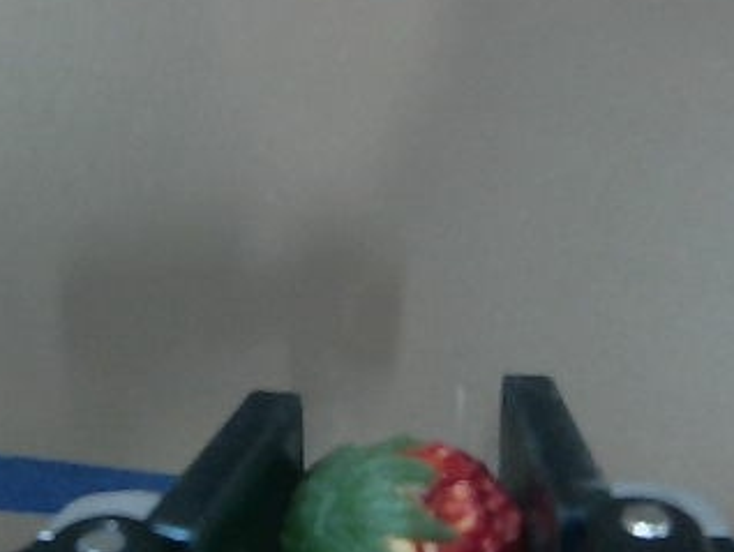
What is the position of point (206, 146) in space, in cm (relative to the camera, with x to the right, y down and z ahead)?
(-2.3, -1.9, 15.3)

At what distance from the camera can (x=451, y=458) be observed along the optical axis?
0.452ft

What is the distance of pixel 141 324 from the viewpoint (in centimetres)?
16.2

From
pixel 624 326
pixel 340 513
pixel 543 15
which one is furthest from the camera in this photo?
pixel 624 326

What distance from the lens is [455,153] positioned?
0.160 m

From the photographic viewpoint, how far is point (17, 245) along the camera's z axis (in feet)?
0.505

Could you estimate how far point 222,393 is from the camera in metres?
0.168

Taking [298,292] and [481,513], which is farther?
[298,292]

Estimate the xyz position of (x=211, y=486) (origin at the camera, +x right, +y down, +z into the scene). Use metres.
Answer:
(-0.018, 0.024, 0.125)

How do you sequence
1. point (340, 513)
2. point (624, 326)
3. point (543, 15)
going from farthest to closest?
point (624, 326)
point (543, 15)
point (340, 513)

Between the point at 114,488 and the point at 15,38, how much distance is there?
0.072 meters

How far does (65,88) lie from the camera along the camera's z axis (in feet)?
0.481

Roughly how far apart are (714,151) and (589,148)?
20mm

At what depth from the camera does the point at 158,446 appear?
0.558 ft

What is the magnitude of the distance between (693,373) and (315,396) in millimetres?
62

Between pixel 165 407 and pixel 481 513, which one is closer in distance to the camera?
pixel 481 513

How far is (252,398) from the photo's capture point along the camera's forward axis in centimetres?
15.1

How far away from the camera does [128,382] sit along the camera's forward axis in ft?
0.541

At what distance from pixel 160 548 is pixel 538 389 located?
0.064 metres

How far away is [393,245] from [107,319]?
4.4 cm

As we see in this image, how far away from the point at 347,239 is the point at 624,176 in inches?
1.71

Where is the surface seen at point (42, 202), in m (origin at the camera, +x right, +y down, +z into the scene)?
(-0.046, -0.010, 0.152)
